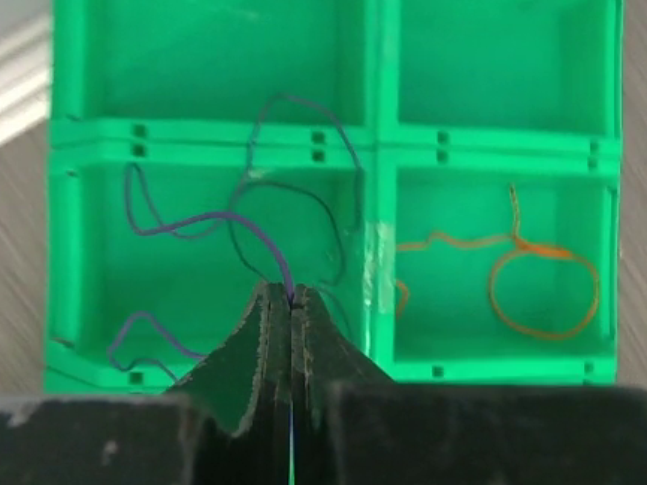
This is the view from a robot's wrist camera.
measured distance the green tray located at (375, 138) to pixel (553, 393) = 10.6 inches
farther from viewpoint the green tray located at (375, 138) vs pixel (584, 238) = pixel (584, 238)
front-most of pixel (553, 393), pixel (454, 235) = pixel (553, 393)
